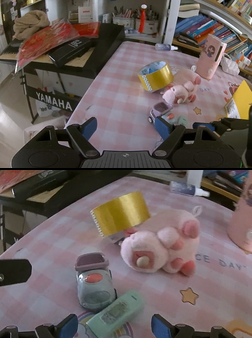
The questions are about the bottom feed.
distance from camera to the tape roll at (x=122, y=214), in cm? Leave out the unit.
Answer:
20.3
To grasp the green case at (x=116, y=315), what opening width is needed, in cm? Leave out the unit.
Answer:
2.4
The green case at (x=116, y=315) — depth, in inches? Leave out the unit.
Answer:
6.5
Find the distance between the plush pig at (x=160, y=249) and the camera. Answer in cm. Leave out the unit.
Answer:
18.6
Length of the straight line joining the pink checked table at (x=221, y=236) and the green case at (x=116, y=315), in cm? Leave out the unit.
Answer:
27.4
